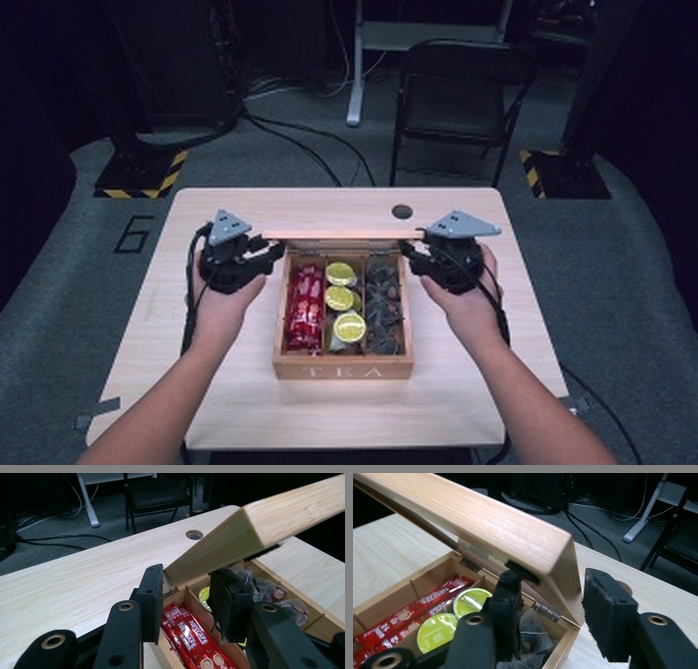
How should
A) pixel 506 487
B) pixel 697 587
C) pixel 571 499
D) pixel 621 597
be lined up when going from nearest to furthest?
pixel 621 597
pixel 697 587
pixel 506 487
pixel 571 499

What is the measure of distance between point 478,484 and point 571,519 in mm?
852

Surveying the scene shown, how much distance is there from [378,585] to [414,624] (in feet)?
0.54

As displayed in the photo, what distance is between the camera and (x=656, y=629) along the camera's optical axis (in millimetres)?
63

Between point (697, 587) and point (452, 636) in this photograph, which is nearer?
point (452, 636)

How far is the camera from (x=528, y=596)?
0.28m

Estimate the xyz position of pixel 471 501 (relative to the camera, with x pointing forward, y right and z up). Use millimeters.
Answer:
(77, -19, 25)

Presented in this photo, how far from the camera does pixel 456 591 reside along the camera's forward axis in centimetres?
30.8

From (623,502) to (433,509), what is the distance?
6.083 feet

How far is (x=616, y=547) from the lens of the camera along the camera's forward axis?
5.220 ft

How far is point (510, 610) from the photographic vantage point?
0.07 metres

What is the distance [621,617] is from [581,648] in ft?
0.88

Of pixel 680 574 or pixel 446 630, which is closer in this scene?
pixel 446 630

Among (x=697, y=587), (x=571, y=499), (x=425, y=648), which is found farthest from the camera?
(x=571, y=499)

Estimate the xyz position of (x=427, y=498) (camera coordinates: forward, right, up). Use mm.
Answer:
(82, -37, 27)

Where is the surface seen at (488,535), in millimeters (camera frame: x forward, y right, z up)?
(70, -12, 12)

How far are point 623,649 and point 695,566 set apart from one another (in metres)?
1.06

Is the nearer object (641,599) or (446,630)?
(446,630)

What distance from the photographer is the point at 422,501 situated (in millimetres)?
82

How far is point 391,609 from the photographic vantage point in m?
0.28

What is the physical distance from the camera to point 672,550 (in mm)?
925

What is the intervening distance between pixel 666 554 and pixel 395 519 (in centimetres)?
105.8

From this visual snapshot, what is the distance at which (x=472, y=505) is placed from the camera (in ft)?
0.25
